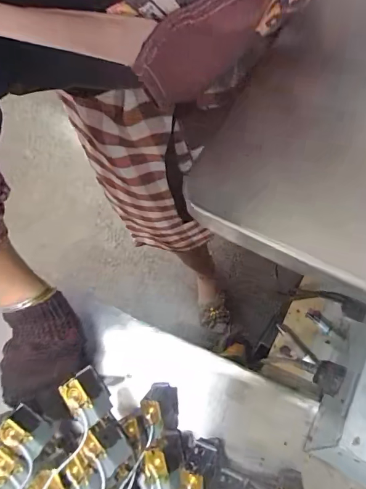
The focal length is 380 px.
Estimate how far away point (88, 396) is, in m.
0.376
